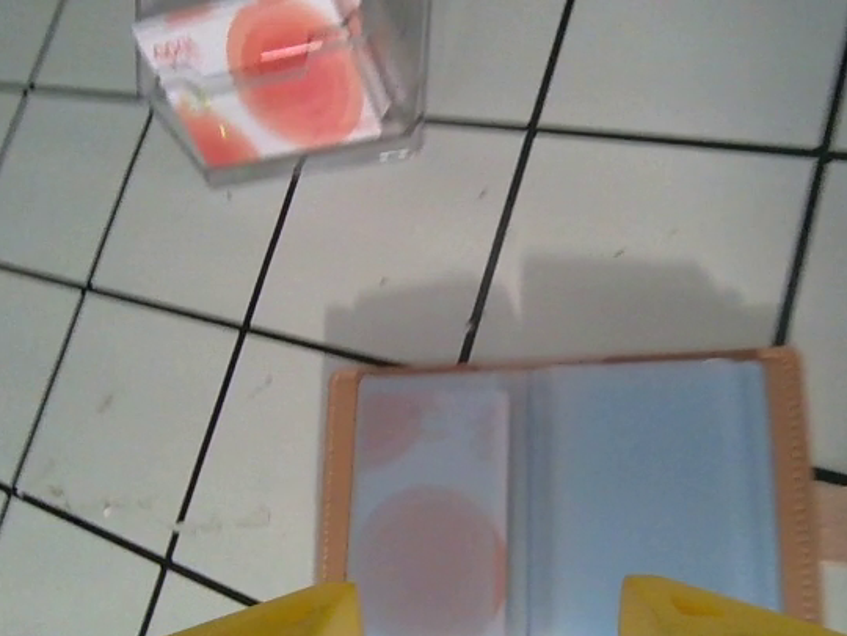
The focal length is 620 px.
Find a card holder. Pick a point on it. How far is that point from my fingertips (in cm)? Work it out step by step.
Where the fingertips would meet: pixel (486, 612), depth ≈ 9.3 cm
Card holder: pixel (568, 519), depth ≈ 19.2 cm
Ahead = object depth - fingertip depth = 19.2 - 9.3 = 9.9 cm
Right of the fingertips ≈ 2.8 cm
Down from the fingertips ≈ 0.8 cm
Total distance = √(ahead² + right² + down²) = √(9.9² + 2.8² + 0.8²) = 10.3 cm
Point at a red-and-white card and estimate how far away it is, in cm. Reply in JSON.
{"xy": [435, 525], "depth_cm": 20.6}
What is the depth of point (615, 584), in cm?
18.4
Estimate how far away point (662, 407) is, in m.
0.191
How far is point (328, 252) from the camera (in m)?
0.252
